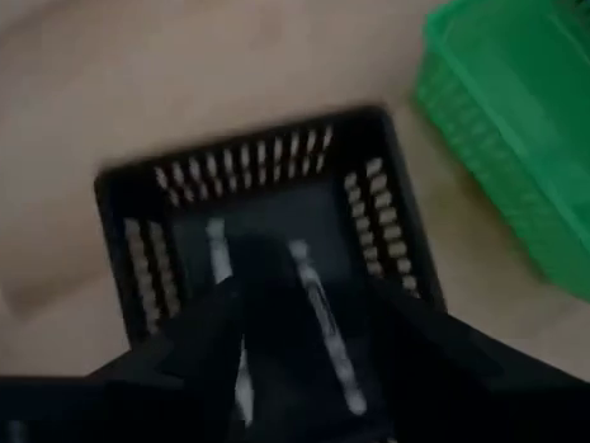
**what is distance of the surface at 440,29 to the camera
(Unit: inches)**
about 6 inches

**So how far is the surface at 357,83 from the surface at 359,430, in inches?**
about 7 inches

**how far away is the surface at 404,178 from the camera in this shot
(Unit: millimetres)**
about 156 millimetres

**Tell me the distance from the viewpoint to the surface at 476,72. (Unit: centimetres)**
about 22 centimetres

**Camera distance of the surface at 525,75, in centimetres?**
about 22 centimetres

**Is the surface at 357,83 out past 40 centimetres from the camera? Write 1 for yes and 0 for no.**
0

